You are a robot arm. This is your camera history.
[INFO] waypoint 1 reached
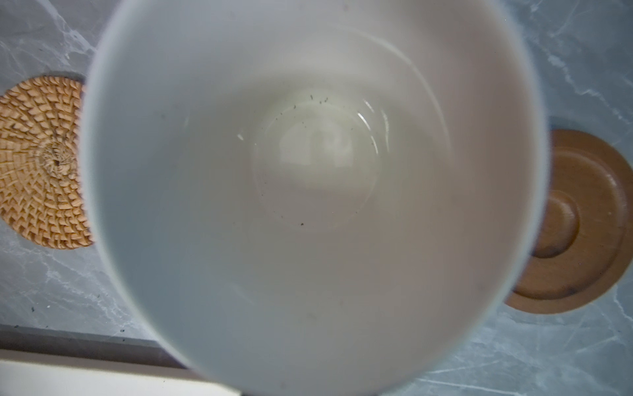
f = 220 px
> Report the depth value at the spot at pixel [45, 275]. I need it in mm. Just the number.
161
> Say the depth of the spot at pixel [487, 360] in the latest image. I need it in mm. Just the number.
158
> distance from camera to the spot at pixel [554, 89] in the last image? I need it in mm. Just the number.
141
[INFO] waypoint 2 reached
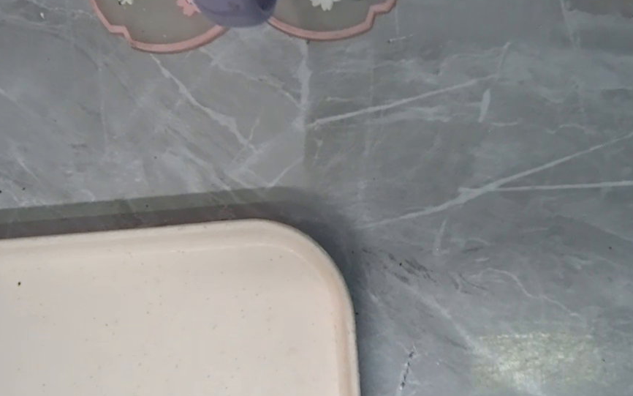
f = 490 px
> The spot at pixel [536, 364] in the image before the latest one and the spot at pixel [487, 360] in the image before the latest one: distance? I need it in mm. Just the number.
34
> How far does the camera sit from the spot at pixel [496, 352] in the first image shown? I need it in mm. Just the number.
158
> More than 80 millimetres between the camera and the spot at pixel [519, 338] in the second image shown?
yes
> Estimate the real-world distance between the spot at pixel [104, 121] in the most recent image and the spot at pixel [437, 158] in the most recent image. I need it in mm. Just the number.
124
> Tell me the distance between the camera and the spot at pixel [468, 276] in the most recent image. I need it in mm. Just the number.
173
